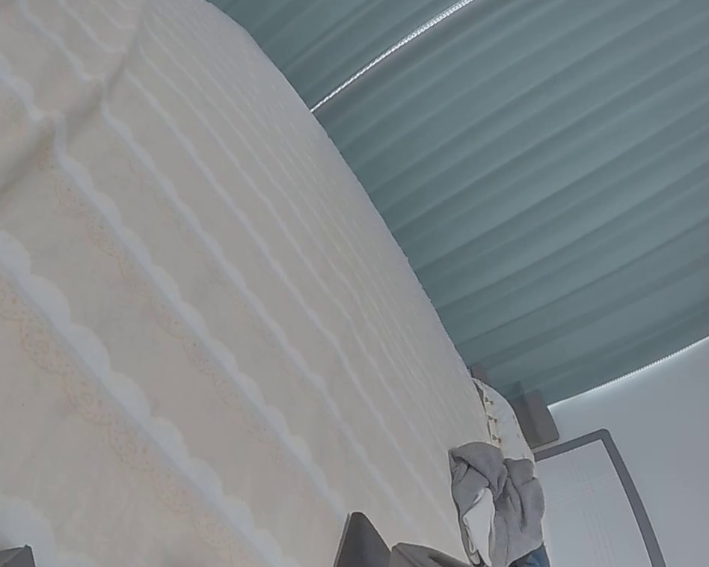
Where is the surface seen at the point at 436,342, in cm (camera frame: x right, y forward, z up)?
(22.8, 110.3, -15.4)

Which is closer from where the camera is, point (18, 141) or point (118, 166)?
point (18, 141)

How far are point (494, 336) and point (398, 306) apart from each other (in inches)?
46.10

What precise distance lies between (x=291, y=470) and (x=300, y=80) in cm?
161.0

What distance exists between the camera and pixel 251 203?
15.33 inches

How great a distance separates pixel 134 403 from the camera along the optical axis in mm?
148

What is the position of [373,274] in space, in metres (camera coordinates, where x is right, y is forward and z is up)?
(0.035, 0.747, 0.018)

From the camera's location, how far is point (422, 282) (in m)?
1.771

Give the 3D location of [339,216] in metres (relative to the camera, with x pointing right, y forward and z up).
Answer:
(-0.024, 0.744, 0.124)

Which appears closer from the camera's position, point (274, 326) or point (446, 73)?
point (274, 326)

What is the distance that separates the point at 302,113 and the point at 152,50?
75.4 centimetres

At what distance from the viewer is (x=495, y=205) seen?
1.647m

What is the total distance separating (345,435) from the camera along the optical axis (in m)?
0.329

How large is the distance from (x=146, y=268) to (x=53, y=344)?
8.5cm

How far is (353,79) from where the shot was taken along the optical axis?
1.526 meters

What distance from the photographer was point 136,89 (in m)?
0.304

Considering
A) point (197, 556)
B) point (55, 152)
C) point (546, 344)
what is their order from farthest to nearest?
point (546, 344)
point (55, 152)
point (197, 556)

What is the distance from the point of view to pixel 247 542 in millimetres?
167

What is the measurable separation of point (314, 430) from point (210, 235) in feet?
0.560

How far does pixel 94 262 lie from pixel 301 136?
0.775 metres

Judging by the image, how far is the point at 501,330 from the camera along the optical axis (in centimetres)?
182.2

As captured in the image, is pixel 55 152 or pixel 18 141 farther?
pixel 55 152

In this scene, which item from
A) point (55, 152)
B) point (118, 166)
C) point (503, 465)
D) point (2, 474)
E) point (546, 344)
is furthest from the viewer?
point (546, 344)
